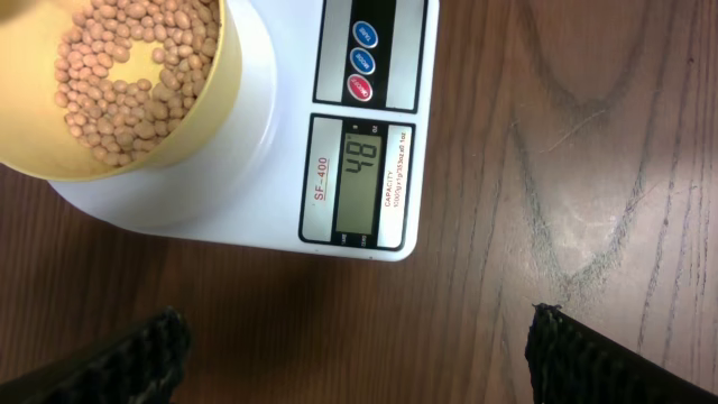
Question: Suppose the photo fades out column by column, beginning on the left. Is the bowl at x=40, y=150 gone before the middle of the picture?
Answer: Yes.

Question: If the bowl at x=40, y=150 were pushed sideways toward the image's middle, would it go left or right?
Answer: Right.

